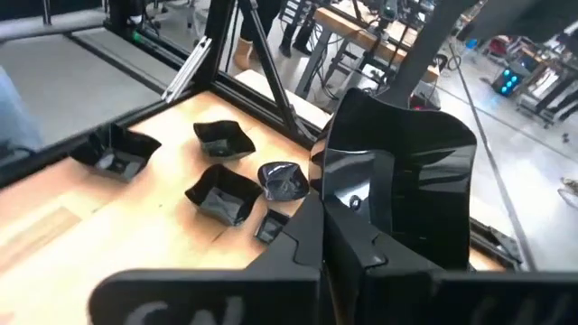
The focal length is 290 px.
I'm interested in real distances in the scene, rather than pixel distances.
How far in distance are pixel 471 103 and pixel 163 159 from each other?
4.51m

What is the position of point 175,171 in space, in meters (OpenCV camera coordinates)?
(-0.174, 0.015, 0.450)

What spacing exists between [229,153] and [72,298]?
285mm

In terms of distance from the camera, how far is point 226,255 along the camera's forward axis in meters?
0.38

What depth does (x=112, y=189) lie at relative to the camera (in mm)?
388

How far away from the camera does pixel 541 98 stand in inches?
162.57

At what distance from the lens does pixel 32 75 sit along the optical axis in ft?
5.46

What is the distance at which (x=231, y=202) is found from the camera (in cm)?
44.0

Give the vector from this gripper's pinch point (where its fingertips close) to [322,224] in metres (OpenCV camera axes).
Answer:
(-0.001, -0.001, -0.028)

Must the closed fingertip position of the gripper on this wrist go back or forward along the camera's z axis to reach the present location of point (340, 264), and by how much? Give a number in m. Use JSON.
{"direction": "back", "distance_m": 0.034}

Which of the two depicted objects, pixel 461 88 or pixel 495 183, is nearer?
pixel 495 183

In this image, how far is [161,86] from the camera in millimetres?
2023

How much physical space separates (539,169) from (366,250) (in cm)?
426.9

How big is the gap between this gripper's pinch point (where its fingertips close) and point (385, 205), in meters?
0.06

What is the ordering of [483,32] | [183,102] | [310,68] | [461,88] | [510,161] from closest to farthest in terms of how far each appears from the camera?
[483,32], [183,102], [310,68], [510,161], [461,88]

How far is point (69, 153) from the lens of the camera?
369mm

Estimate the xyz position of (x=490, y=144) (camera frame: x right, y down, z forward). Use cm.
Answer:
(228.5, -19.3, 329.1)

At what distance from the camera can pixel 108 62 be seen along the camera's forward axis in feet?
6.65

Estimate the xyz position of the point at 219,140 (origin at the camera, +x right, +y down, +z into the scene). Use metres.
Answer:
(-0.123, -0.038, 0.518)

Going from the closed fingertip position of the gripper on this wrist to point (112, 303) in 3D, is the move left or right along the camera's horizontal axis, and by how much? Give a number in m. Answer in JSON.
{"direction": "left", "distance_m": 0.032}

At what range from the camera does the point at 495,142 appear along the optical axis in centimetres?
341.1

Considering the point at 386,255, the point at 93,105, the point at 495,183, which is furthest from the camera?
the point at 495,183

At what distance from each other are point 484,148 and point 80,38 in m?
3.84

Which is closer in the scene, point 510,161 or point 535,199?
point 535,199

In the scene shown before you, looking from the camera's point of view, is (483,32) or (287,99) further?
(287,99)

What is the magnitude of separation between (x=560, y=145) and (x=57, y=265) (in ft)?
17.34

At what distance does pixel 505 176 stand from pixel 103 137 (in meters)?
3.37
